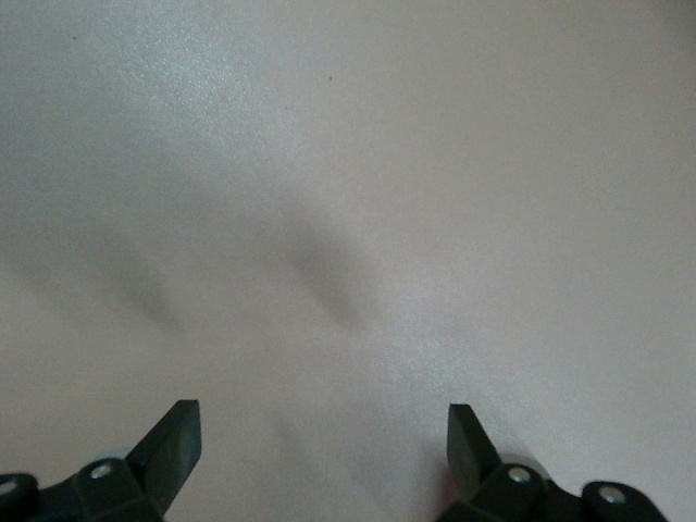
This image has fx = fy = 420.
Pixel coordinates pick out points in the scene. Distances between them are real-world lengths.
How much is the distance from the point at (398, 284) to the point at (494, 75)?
about 12.1 cm
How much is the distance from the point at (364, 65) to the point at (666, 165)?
about 17.7 cm
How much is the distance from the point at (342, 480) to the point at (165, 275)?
about 14.4 cm
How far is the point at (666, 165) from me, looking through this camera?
about 23.4 cm
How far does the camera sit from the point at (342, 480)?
about 23.0 cm
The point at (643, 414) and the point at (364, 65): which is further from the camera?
the point at (643, 414)
